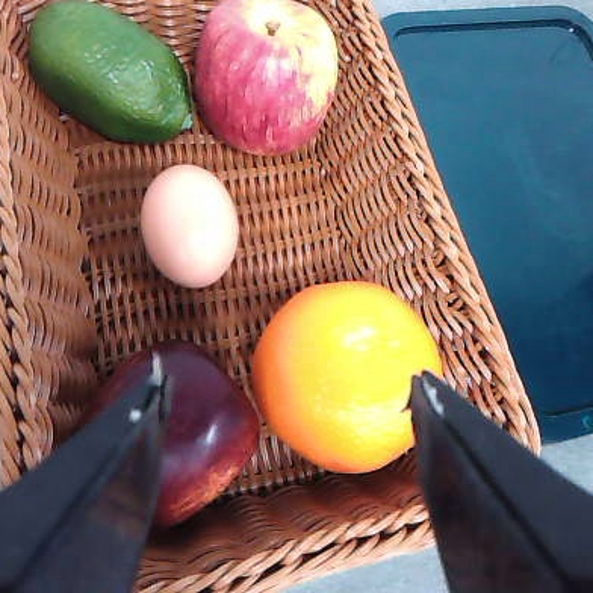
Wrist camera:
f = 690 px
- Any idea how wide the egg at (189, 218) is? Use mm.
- Around 43 millimeters
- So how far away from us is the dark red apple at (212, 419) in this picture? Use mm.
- Around 246 millimeters
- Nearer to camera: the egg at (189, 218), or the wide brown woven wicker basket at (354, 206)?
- The egg
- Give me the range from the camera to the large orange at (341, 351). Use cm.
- Around 26.4 centimeters
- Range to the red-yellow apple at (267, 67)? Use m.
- Around 0.310 meters
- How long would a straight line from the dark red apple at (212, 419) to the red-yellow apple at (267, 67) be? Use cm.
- Around 15.6 centimeters
